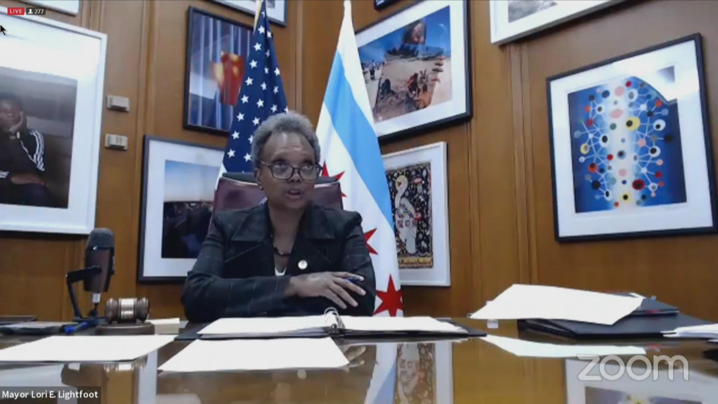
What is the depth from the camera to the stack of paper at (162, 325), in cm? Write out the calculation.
Edges: (148, 321), (180, 321)
Actual size parallel to the image plane ≈ 6.8 cm
Apparent size = 180 - 148 = 32 px
Focal length ≈ 520 px
Depth = focal length * actual size / apparent size = 520 * 6.8 / 32 = 110.5 cm
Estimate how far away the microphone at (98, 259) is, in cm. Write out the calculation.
Edges: (100, 227), (97, 303)
Actual size parallel to the image plane ≈ 17.8 cm
Apparent size = sqrt((100 - 97)^2 + (303 - 227)^2) = 76 px
Depth = focal length * actual size / apparent size = 520 * 17.8 / 76 = 121.8 cm
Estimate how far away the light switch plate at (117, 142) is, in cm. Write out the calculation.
Edges: (104, 141), (128, 143)
Actual size parallel to the image plane ≈ 11.4 cm
Apparent size = sqrt((128 - 104)^2 + (143 - 141)^2) = 24 px
Depth = focal length * actual size / apparent size = 520 * 11.4 / 24 = 247.0 cm
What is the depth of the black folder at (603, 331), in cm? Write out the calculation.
Edges: (524, 328), (708, 321)
Actual size parallel to the image plane ≈ 31.7 cm
Apparent size = sqrt((708 - 524)^2 + (328 - 321)^2) = 184 px
Depth = focal length * actual size / apparent size = 520 * 31.7 / 184 = 89.6 cm
